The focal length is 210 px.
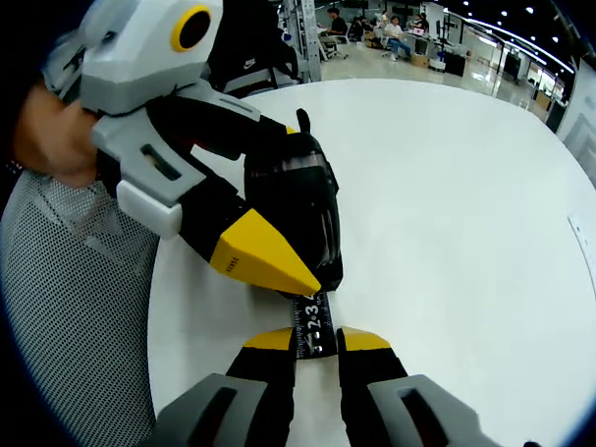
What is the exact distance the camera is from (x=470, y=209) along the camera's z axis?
6.07 inches

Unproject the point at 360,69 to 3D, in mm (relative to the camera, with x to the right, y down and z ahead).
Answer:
(927, -2426, 2491)

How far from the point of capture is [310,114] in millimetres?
287

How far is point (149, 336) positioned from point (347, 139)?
0.304 metres

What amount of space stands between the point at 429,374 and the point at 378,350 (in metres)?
0.072

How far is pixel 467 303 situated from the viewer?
0.111 m

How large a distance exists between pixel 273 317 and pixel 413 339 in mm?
100

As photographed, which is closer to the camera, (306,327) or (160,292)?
(306,327)

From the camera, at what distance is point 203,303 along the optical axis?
0.150m

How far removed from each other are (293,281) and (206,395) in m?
0.058

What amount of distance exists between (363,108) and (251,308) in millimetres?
312

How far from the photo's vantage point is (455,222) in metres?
0.151

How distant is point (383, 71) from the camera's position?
239.7 cm

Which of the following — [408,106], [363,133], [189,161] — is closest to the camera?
[189,161]

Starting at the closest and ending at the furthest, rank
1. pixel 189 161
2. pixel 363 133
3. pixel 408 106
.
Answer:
pixel 189 161, pixel 363 133, pixel 408 106

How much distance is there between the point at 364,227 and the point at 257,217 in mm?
108

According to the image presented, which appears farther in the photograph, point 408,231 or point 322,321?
point 408,231

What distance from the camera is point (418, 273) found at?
0.441ft

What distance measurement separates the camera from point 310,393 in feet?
0.335

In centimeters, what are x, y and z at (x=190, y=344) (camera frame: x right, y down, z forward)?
(-8.8, 9.5, 13.1)

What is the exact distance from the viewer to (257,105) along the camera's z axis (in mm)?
344

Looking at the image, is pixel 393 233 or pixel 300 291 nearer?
pixel 300 291

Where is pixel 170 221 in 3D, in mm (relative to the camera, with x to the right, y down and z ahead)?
(-47, -1, 66)
